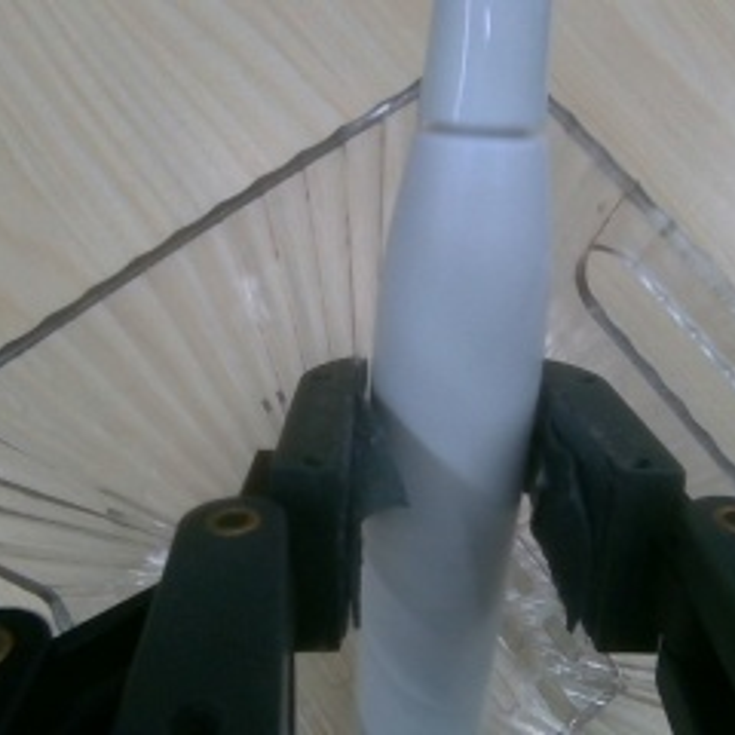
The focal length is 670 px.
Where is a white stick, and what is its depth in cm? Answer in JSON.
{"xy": [463, 280], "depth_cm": 8.3}
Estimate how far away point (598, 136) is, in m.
0.222
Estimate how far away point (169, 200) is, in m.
0.210
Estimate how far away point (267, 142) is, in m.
0.218
